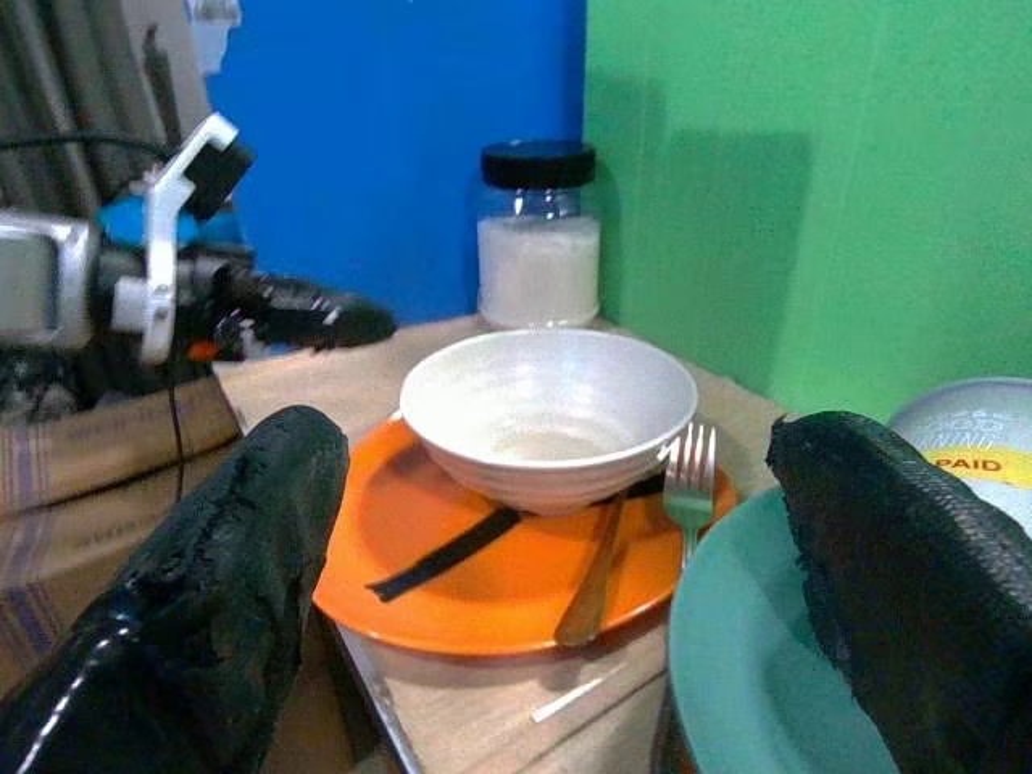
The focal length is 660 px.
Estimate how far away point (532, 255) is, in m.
0.530
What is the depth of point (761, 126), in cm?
42.1
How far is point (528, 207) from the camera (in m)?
0.518
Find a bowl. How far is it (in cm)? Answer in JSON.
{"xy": [545, 420], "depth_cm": 40.9}
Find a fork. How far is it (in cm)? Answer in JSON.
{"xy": [689, 476], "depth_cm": 33.3}
